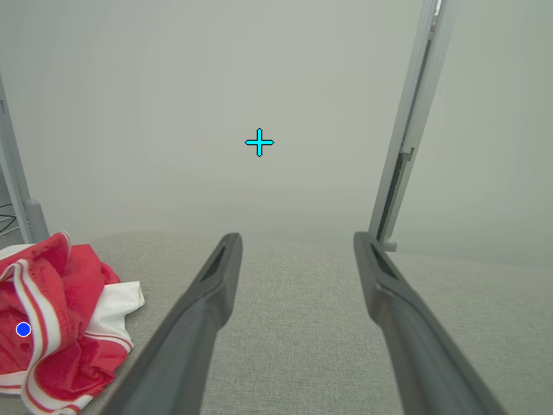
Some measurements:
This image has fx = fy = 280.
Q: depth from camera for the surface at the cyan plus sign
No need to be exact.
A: Approximately 29 inches.
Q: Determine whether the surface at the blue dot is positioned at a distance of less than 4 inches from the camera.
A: No.
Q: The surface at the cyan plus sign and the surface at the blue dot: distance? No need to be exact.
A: Approximately 24 inches.
